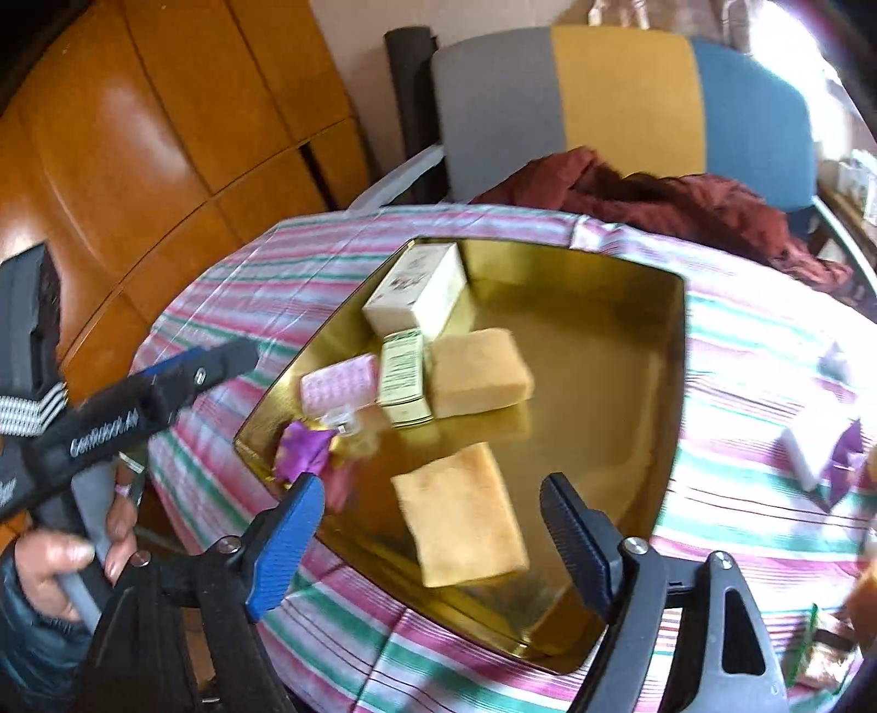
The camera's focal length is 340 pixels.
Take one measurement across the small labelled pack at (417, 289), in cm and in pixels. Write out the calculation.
True span ≈ 7.0 cm
Edges: (390, 270), (449, 313)
Apparent span = √((449 − 390)² + (313 − 270)²) = 73 px
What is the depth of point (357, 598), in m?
0.185
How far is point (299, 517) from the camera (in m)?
0.093
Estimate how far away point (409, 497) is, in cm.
17.3
